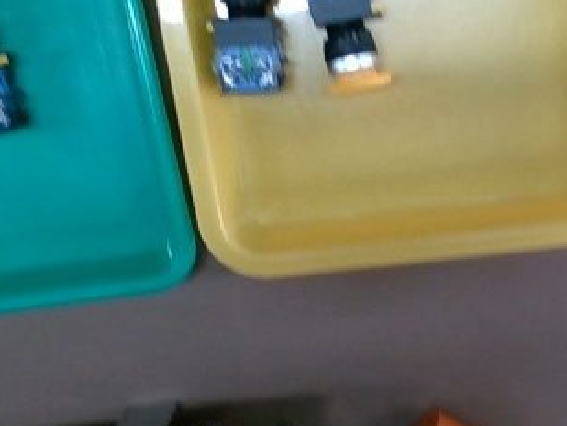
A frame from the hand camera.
Estimate the camera's range to the spot at pixel <564, 43>. -> roughly 395 mm
The spot at pixel <389, 213> closer than 1000 mm to the lens? (yes/no) -> yes
How far does the camera sit from the spot at pixel <406, 281>? -> roughly 443 mm
Estimate the distance from the camera to the spot at pixel <316, 149>. -> roughly 430 mm
How much distance separates the camera from the spot at pixel <432, 415>? -> roughly 453 mm
